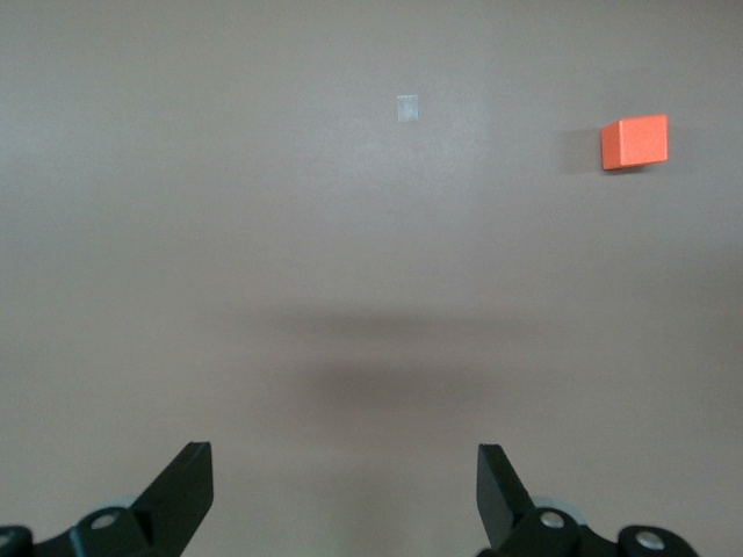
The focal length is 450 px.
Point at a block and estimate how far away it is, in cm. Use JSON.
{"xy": [633, 142], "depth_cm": 47.9}
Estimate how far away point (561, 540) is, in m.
0.097
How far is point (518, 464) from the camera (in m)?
0.594
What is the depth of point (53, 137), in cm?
57.0
